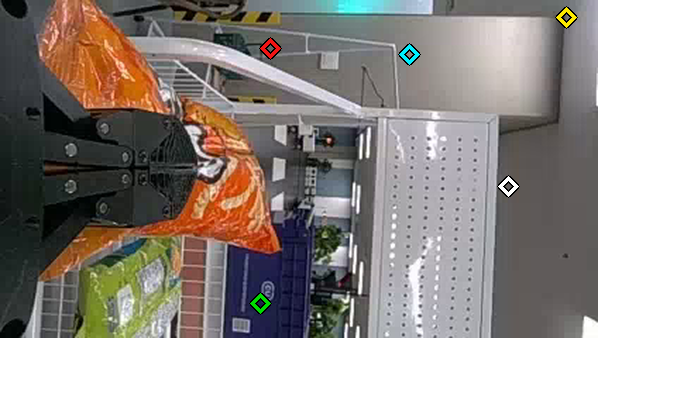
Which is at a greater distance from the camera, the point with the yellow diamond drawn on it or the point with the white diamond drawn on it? point with the white diamond drawn on it
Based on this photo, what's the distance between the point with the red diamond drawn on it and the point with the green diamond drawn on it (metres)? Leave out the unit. 1.68
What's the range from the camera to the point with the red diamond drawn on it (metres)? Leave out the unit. 2.14
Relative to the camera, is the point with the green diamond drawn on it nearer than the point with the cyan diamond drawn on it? Yep.
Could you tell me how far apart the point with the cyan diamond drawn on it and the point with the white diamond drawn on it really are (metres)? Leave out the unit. 1.41
